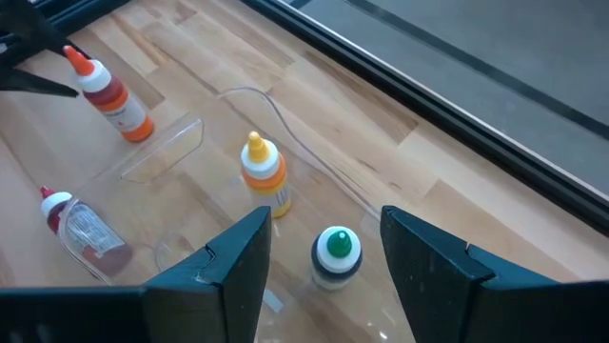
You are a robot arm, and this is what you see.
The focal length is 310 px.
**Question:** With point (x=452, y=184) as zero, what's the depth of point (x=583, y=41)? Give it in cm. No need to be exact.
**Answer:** 127 cm

